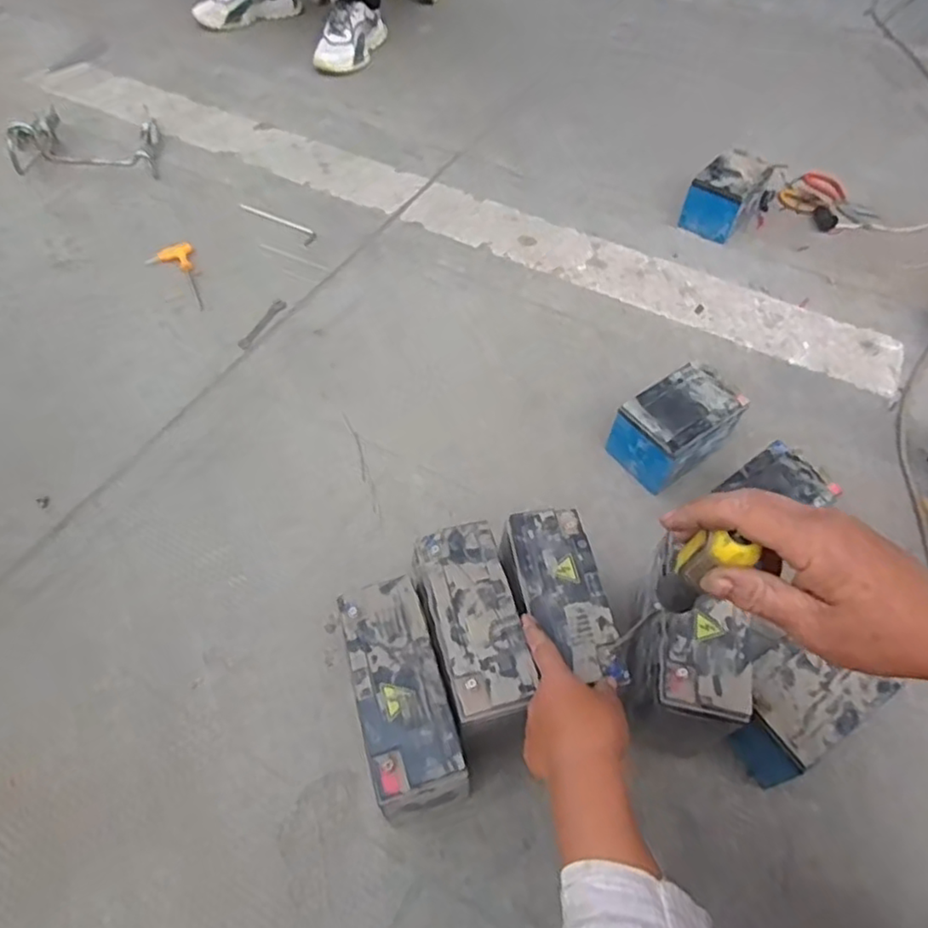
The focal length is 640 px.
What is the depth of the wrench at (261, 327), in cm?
103.4
